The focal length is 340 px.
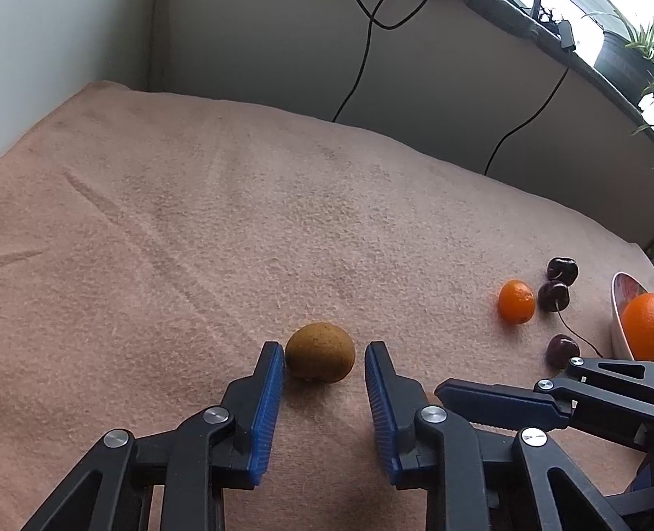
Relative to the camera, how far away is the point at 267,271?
163mm

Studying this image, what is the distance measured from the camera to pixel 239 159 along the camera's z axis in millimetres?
214

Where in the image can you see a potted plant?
[633, 55]

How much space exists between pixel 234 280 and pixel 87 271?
73 millimetres

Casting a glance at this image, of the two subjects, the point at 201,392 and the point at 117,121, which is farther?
the point at 117,121

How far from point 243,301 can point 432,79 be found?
376 millimetres

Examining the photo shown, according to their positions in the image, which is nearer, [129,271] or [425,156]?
[129,271]

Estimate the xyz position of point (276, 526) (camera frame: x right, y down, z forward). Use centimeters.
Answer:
(-1.7, 9.1, 9.0)

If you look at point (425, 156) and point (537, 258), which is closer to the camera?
point (537, 258)

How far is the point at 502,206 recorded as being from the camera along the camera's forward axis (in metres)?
0.288

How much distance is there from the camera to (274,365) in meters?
0.106

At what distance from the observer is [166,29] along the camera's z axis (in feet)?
1.033

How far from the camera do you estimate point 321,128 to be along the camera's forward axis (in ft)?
0.892

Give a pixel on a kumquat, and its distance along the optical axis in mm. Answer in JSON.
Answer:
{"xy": [516, 301], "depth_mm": 183}

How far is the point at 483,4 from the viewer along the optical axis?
28.7 centimetres

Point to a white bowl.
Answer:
(619, 318)

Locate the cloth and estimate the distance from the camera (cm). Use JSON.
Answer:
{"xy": [167, 230], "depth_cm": 16.0}

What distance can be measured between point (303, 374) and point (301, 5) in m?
0.386

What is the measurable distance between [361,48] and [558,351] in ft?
1.222

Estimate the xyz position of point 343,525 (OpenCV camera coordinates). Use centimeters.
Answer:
(0.6, 9.5, 9.6)

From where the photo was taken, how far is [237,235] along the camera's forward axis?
17.2cm
